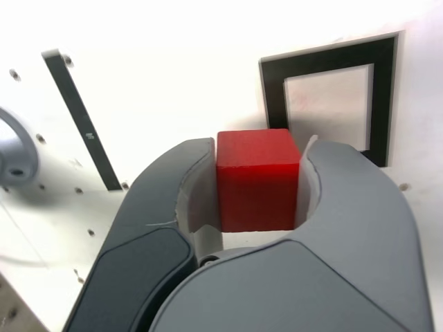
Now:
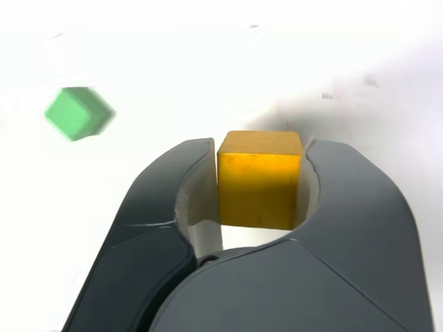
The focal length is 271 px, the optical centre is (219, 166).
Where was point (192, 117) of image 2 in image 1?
out of view
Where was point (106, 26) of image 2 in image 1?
out of view
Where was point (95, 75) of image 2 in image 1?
out of view
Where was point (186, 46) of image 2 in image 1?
out of view
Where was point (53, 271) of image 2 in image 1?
out of view
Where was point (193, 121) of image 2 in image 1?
out of view
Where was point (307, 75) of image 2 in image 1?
out of view
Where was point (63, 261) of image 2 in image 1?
out of view
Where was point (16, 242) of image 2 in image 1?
out of view
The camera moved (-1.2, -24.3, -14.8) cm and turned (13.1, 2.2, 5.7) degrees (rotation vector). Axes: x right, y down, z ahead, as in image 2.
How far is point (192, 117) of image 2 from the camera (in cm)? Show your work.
Same point in image 1: out of view, so can't triangulate
Estimated depth ~ 29.5 cm
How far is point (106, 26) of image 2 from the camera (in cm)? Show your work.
Same point in image 1: out of view, so can't triangulate
Estimated depth ~ 27.9 cm
